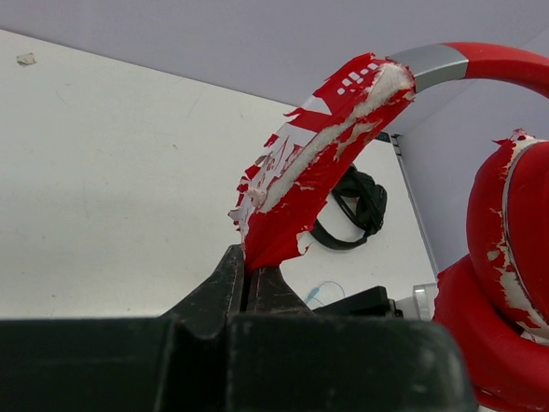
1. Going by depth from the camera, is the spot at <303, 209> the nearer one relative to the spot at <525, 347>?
yes
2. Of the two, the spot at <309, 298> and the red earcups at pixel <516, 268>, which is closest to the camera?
the red earcups at pixel <516, 268>
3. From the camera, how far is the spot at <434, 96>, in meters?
0.907 metres
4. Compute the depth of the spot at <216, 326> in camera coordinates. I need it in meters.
0.073 metres
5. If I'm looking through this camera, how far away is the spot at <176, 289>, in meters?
0.544 metres
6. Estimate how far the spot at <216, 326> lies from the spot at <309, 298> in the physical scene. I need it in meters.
0.599 metres
